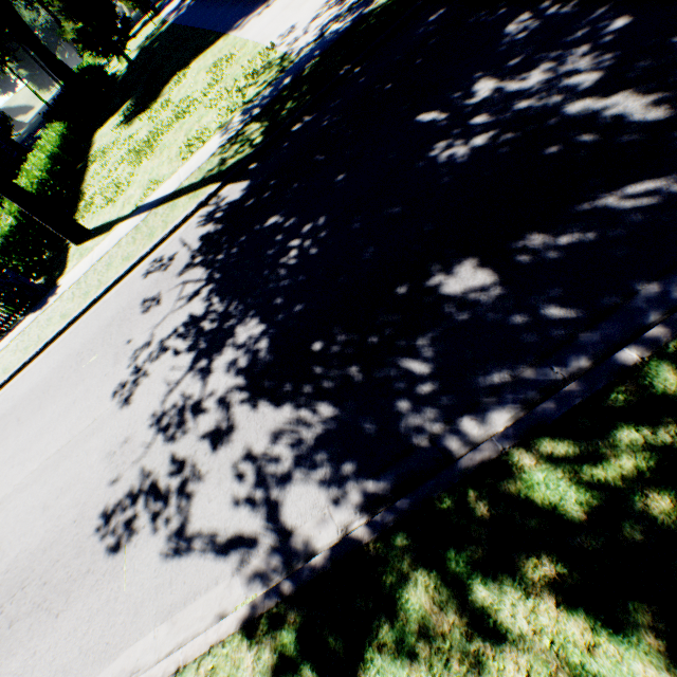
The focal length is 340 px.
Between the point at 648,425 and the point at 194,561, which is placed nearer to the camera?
the point at 648,425

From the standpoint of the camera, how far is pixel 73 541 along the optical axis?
5.42 m

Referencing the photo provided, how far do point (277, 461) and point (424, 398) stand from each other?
6.57 feet

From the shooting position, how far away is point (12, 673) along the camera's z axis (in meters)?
4.74

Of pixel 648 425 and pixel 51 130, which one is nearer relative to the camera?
pixel 648 425

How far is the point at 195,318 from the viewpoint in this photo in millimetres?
6680

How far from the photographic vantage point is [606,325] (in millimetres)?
3182

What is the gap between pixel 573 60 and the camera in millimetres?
4914

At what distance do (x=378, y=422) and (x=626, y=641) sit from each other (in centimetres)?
240

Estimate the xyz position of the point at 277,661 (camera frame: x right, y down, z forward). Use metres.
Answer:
(-0.56, 2.98, 3.12)

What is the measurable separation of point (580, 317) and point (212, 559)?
16.0ft

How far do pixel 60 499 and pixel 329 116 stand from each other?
954 centimetres

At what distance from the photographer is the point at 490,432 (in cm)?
325

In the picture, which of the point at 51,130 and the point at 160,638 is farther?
the point at 51,130

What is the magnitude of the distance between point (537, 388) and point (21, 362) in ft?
43.3

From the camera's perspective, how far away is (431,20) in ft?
25.0

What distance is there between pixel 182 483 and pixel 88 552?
197 centimetres

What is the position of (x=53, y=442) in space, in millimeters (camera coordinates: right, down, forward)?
(-6017, 2199, 7145)

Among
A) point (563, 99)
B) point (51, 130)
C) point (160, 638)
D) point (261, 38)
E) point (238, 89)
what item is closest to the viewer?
point (160, 638)

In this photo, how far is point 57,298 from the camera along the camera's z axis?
11.2 meters

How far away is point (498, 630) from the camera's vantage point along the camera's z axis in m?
2.51

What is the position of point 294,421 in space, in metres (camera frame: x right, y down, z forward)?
(-0.57, 1.08, 4.40)

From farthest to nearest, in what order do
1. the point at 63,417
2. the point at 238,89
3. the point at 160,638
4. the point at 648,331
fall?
the point at 238,89 > the point at 63,417 > the point at 160,638 > the point at 648,331
